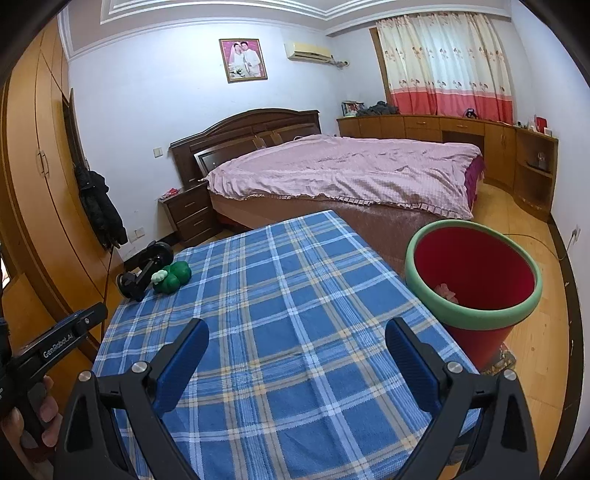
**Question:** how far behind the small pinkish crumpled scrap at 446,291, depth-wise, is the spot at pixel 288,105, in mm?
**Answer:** 2125 mm.

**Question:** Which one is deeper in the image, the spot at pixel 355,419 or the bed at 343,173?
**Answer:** The bed at 343,173.

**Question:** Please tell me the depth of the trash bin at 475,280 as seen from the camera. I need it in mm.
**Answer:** 358 mm.

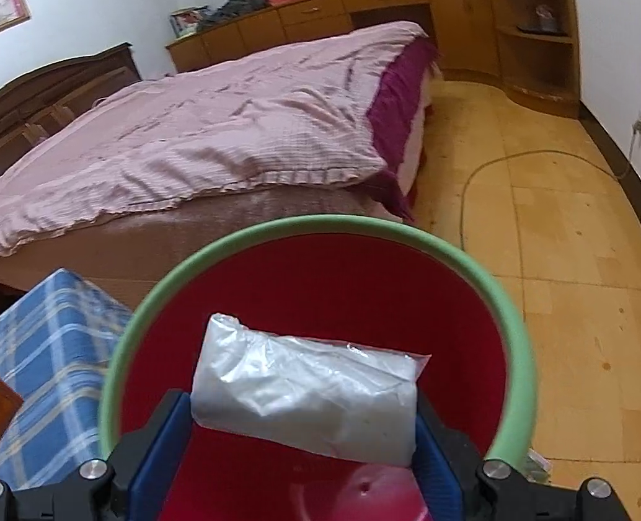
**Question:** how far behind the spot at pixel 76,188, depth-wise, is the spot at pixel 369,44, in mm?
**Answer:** 287 mm.

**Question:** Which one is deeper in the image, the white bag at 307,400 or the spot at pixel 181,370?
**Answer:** The spot at pixel 181,370.

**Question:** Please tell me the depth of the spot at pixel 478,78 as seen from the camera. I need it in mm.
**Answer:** 2254 mm.

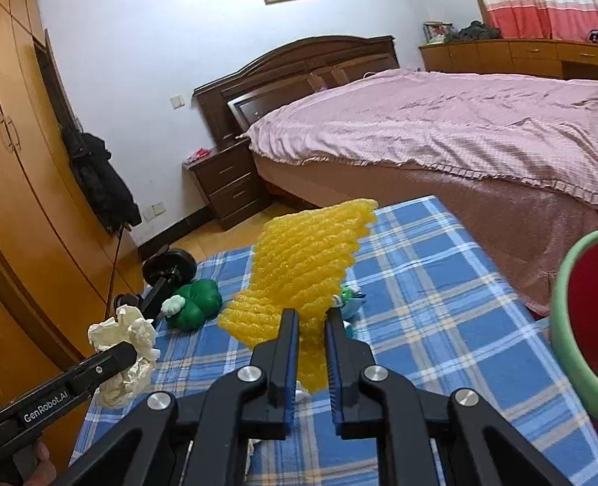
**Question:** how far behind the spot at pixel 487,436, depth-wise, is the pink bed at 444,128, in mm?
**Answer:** 818 mm.

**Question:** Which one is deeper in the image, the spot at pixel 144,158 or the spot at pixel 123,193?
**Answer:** The spot at pixel 144,158.

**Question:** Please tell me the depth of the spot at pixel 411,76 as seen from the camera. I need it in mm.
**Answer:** 2177 mm.

